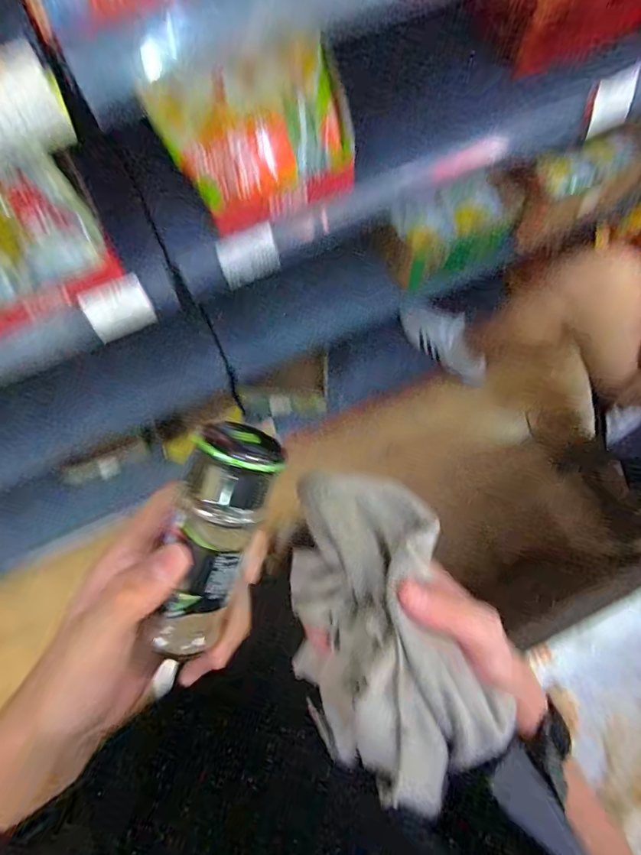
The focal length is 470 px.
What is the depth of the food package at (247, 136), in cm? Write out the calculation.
Edge pixels: (169, 155), (347, 97)
Actual span ≈ 20.1 cm
Span in pixels = √((347 − 169)² + (155 − 97)²) = 187 px
Depth = focal length × actual span ÷ span in pixels = 470 × 20.1 ÷ 187 = 50.5 cm
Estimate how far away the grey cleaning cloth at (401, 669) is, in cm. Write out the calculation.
Edge pixels: (303, 480), (441, 811)
Actual span ≈ 17.9 cm
Span in pixels = √((441 − 303)² + (811 − 480)²) = 359 px
Depth = focal length × actual span ÷ span in pixels = 470 × 17.9 ÷ 359 = 23.4 cm
